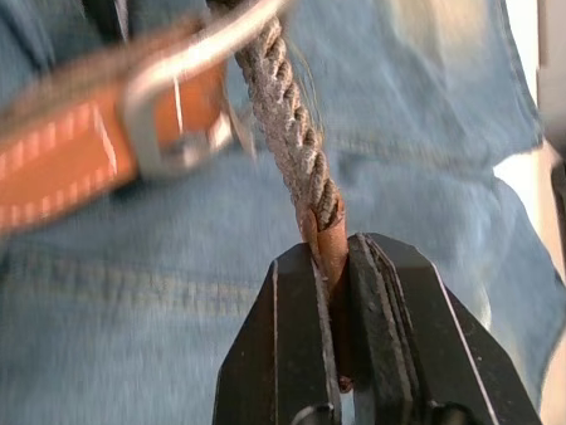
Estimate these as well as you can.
> From the camera's viewpoint, is pixel [145, 225] closer in than pixel [518, 308]?
A: No B: Yes
B
> From the camera's viewpoint, is pixel [525, 273] closer in than pixel [84, 219]?
A: Yes B: No
B
> From the camera's viewpoint, is pixel [312, 323] closer in than pixel [311, 44]?
A: Yes B: No
A
> Along the viewing direction, how far away is pixel [476, 326]?
A: 7 centimetres B: 4 centimetres C: 23 centimetres D: 12 centimetres
A
> How far off is pixel [525, 273] from pixel [518, 308]? Round it.
3 centimetres
